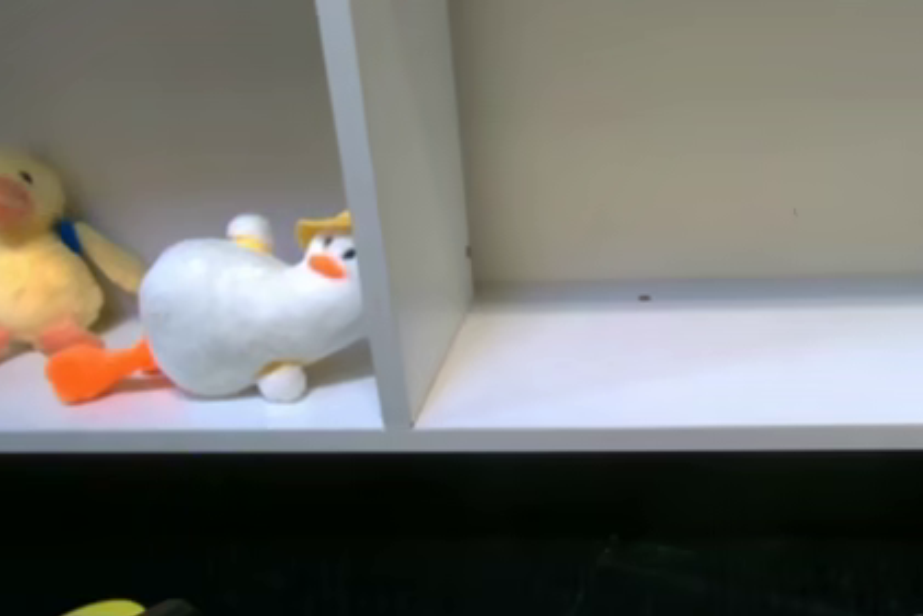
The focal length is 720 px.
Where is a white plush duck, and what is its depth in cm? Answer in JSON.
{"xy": [248, 314], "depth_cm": 35.1}
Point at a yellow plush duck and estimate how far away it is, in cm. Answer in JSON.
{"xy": [33, 290], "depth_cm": 42.5}
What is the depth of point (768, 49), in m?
0.43
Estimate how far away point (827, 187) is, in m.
0.46
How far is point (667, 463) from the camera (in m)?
0.38
